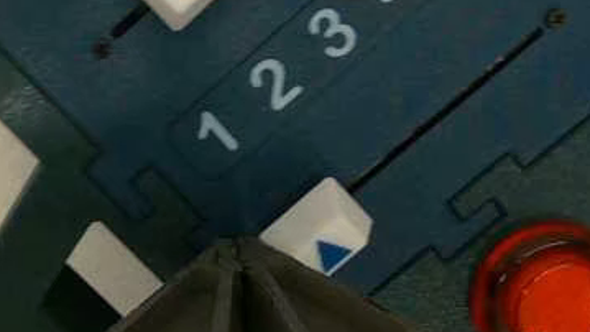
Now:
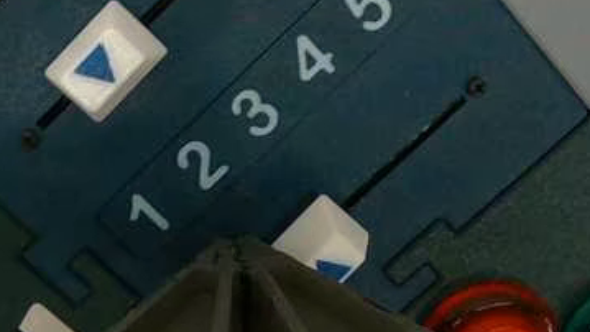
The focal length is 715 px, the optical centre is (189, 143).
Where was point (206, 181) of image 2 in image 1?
[278, 102]
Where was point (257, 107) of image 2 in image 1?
[335, 27]
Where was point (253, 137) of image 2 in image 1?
[329, 58]
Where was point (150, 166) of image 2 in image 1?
[222, 83]
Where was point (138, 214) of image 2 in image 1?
[207, 133]
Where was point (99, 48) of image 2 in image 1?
out of view
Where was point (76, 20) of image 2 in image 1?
out of view
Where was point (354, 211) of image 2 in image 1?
[424, 140]
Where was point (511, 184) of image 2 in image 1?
[582, 122]
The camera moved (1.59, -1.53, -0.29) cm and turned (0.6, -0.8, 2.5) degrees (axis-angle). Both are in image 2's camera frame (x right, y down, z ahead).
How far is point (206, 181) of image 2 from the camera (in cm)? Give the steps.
In image 1: (278, 102)
Lens distortion: small
With the camera's turn undone = (278, 102) rotated by (-0.6, 0.8, -2.5) degrees = (286, 105)
Disparity in x = 286 − 206 = 80 px
Pixels from centre = 286 − 189 = 97 px
Depth = (focal length × move right − pixels from centre × move ahead) ÷ disparity = (715 × 1.59 − 97 × (-0.29)) ÷ 80 = (1136.85 − (-28.13)) ÷ 80 = 1164.98 ÷ 80 = 14.6 cm
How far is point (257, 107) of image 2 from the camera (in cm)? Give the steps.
In image 1: (335, 27)
Lens distortion: small
With the camera's turn undone = (335, 27) rotated by (-0.6, 0.8, -2.5) degrees = (340, 28)
Disparity in x = 340 − 257 = 83 px
Pixels from centre = 340 − 189 = 151 px
Depth = (focal length × move right − pixels from centre × move ahead) ÷ disparity = (715 × 1.59 − 151 × (-0.29)) ÷ 83 = (1136.85 − (-43.79)) ÷ 83 = 1180.64 ÷ 83 = 14.2 cm
